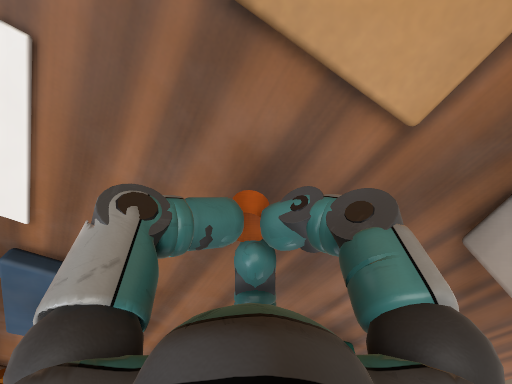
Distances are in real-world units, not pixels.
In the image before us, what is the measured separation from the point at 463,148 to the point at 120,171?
0.20 metres

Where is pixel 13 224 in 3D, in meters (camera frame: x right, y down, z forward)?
(-0.176, 0.024, 0.172)

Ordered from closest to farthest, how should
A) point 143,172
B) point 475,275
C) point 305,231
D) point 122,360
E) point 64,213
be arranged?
point 122,360 → point 305,231 → point 143,172 → point 64,213 → point 475,275

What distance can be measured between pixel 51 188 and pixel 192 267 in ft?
0.37

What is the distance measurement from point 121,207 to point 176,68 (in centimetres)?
7.3

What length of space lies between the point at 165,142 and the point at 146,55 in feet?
0.14

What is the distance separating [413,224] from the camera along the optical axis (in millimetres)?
169

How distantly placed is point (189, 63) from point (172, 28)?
14mm

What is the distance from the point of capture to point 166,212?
0.268 ft

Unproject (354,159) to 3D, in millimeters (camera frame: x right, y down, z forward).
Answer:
(58, -19, 138)

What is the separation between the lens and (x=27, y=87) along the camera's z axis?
11.3 centimetres

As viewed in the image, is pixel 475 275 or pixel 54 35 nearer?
pixel 54 35

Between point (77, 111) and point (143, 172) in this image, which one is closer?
point (77, 111)

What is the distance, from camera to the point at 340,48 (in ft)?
0.32

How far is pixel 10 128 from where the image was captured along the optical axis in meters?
0.12

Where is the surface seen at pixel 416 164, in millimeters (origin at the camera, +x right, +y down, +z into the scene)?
(95, -16, 140)

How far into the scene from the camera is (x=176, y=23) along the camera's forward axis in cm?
10.0

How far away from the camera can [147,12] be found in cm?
9.8

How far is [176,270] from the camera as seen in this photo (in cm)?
20.4

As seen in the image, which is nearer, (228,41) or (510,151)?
(228,41)

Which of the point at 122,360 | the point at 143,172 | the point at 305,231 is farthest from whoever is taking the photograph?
the point at 143,172

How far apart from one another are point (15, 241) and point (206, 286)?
15.3 centimetres

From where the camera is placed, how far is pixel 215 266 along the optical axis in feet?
0.66
